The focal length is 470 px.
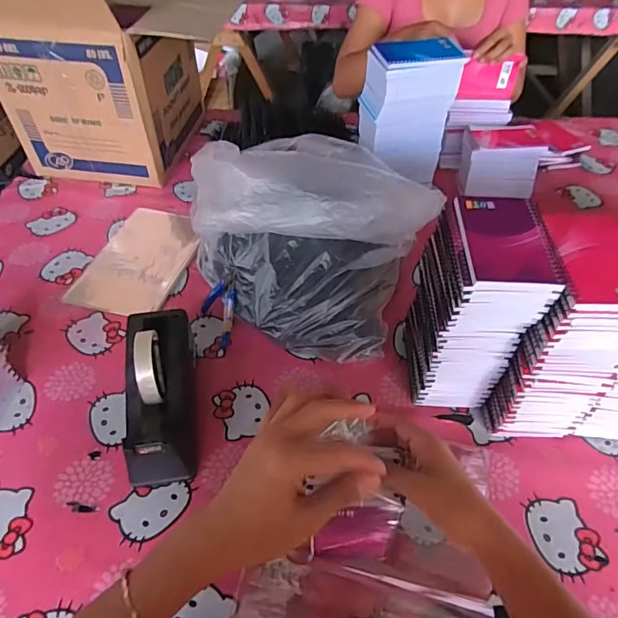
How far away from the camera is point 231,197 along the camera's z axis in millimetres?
610

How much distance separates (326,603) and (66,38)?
3.022 feet

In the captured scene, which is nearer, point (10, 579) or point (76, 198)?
point (10, 579)

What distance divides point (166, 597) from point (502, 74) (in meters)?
1.09

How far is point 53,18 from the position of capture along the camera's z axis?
0.76 meters

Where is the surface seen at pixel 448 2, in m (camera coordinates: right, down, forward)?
(0.336, -0.739, 1.120)

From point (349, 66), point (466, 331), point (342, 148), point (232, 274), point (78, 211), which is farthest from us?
point (349, 66)

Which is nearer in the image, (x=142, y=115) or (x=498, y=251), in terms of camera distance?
(x=498, y=251)

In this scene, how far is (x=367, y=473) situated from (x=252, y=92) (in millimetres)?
2532

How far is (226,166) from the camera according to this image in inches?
24.12

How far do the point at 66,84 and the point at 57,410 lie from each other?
1.995ft

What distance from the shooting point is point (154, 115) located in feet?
2.97

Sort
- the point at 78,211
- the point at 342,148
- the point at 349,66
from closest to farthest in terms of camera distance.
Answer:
the point at 342,148
the point at 78,211
the point at 349,66

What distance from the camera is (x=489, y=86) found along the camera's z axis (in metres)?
1.01

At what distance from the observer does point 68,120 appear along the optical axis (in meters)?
0.92

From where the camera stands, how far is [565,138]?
1.07 metres

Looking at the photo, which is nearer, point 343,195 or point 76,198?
point 343,195

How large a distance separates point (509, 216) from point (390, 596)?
42.4cm

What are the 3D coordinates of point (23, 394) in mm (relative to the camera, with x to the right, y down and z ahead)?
(-399, 119, 650)

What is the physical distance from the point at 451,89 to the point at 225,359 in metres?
0.58

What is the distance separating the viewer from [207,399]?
64.9cm

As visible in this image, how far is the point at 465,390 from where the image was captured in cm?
62.3

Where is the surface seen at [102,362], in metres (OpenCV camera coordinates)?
(-0.308, 0.079, 0.694)
